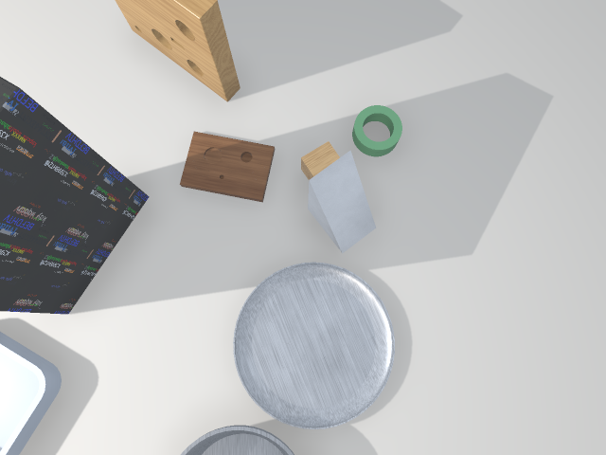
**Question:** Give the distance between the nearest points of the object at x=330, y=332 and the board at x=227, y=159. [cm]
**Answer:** 7

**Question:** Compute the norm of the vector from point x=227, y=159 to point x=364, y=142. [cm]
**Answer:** 14

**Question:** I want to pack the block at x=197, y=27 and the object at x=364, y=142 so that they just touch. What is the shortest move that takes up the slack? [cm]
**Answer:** 13

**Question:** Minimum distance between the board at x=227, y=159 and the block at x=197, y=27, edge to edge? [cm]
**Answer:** 4

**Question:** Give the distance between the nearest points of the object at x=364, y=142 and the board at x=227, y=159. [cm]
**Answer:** 8

